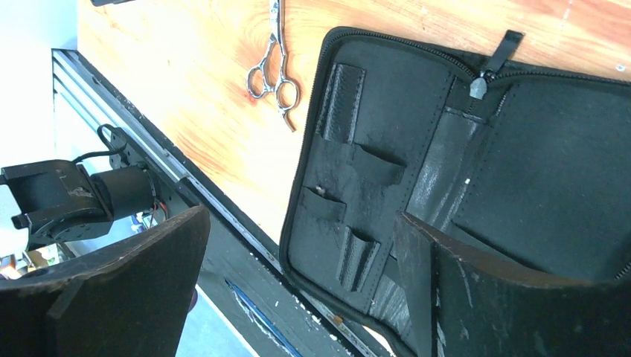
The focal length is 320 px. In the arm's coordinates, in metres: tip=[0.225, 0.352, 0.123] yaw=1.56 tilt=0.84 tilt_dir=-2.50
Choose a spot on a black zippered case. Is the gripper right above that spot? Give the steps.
Black zippered case: pixel (465, 144)
Where the gripper would land: (380, 174)
Offset right in the image ≈ 0.052 m
Offset up in the image ≈ 0.025 m
Image right, in the arm's axes = (cos(yaw), sin(yaw)) = (cos(1.56), sin(1.56)) = (0.011, 1.000)
Image up, in the arm's axes = (-sin(yaw), cos(yaw)) = (-1.000, 0.011)
Move = offset right * image right + offset up * image up = 0.052 * (0.011, 1.000) + 0.025 * (-1.000, 0.011) = (-0.024, 0.052) m
Goal = tip + move = (0.225, 0.352) + (-0.024, 0.052) = (0.201, 0.404) m
Length of the move = sqrt((-0.024)^2 + 0.052^2) = 0.057 m
Lined up (within 0.02 m)? 0.057 >= 0.02, so no
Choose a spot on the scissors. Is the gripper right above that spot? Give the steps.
Scissors: pixel (272, 42)
Where the gripper would land: (380, 174)
Offset right in the image ≈ -0.103 m
Offset up in the image ≈ 0.099 m
Image right, in the arm's axes = (cos(yaw), sin(yaw)) = (cos(1.56), sin(1.56)) = (0.011, 1.000)
Image up, in the arm's axes = (-sin(yaw), cos(yaw)) = (-1.000, 0.011)
Move = offset right * image right + offset up * image up = -0.103 * (0.011, 1.000) + 0.099 * (-1.000, 0.011) = (-0.100, -0.102) m
Goal = tip + move = (0.225, 0.352) + (-0.100, -0.102) = (0.125, 0.250) m
Length of the move = sqrt((-0.100)^2 + (-0.102)^2) = 0.143 m
Lined up (within 0.02 m)? 0.143 >= 0.02, so no
